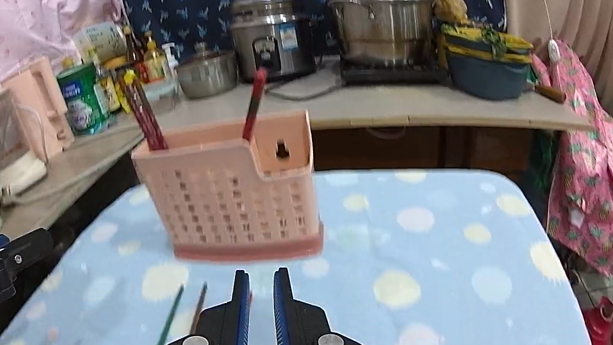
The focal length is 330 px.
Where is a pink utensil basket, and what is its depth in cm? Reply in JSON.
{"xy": [230, 197], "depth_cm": 32.7}
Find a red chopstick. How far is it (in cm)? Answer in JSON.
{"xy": [259, 81], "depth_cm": 24.2}
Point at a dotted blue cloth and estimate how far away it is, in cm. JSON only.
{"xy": [436, 263], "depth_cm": 30.1}
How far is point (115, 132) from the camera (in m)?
0.720
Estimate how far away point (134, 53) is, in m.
1.047
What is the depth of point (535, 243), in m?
0.278
